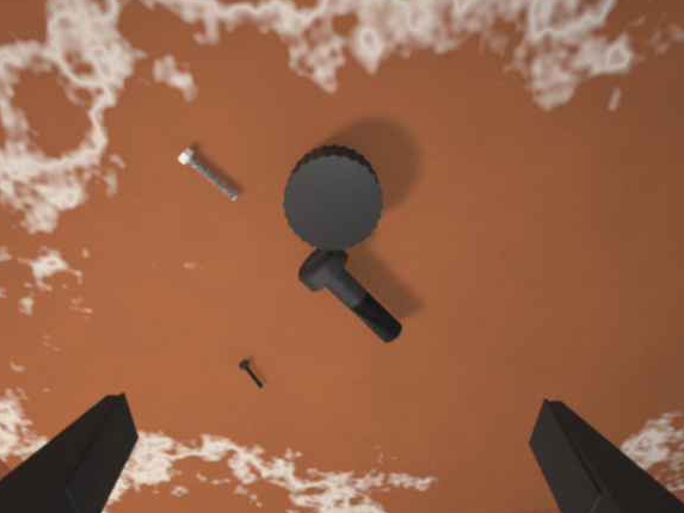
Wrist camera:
> Could you tell me how far apart the cap at (333, 198) and point (114, 181) really are?
(a) 235 mm
(b) 127 mm
(c) 68 mm
(b)
> Could you tell me how far apart the bolt at (347, 291) and point (54, 206) really are?
(a) 317 mm
(b) 178 mm
(b)
> Could you tell me how far apart point (71, 304) and point (114, 304) really are?
(a) 28 mm
(b) 15 mm
(a)
> Could you tell me how far apart point (472, 140) and point (349, 234) really are?
(a) 145 mm
(b) 28 mm
(c) 83 mm
(d) 48 mm
(c)
> For this image, determine the depth of the bolt at (347, 291).
(a) 519 mm
(b) 238 mm
(b)
> Next: the cap at (333, 198) or point (114, 304), which is closer to the camera?
(a) point (114, 304)
(b) the cap at (333, 198)
(b)
> Farther one, point (114, 181) or point (71, 304)?
(a) point (71, 304)
(b) point (114, 181)
(a)
